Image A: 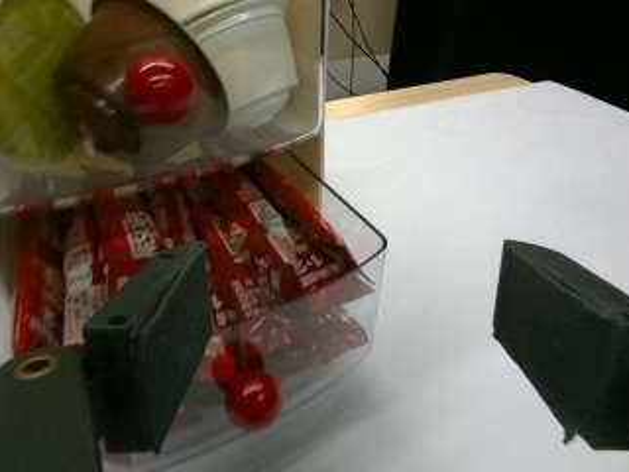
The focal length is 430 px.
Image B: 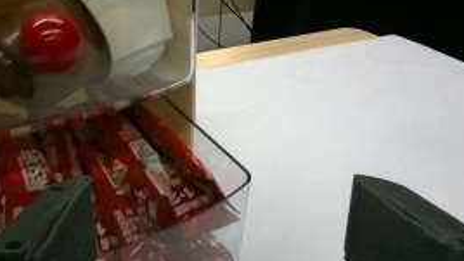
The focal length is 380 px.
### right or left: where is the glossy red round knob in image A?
left

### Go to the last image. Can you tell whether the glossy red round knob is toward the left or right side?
left

